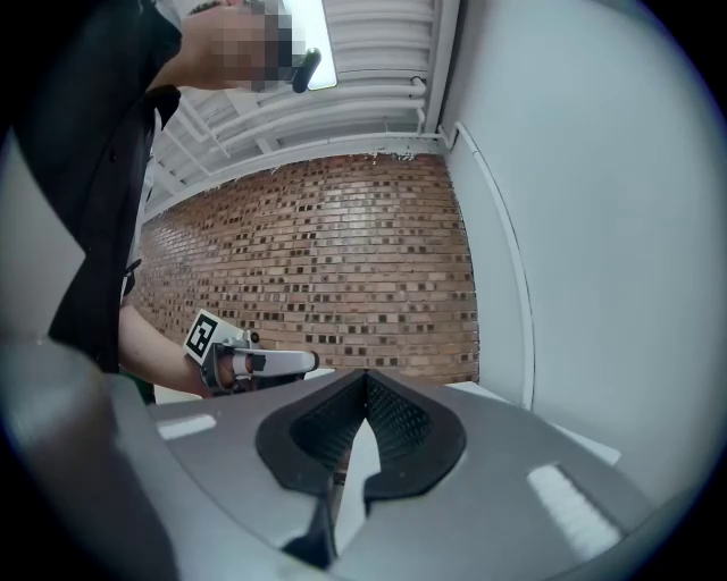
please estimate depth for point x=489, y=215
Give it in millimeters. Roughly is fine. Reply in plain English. It's roughly 751 mm from the lens.
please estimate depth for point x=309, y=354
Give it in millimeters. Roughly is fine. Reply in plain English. It's roughly 194 mm from the lens.
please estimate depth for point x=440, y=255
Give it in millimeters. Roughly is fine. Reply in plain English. It's roughly 999 mm from the lens.
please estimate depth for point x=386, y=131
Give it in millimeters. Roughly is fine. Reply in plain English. It's roughly 1263 mm from the lens.
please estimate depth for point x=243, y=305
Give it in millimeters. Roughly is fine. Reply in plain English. It's roughly 1018 mm from the lens.
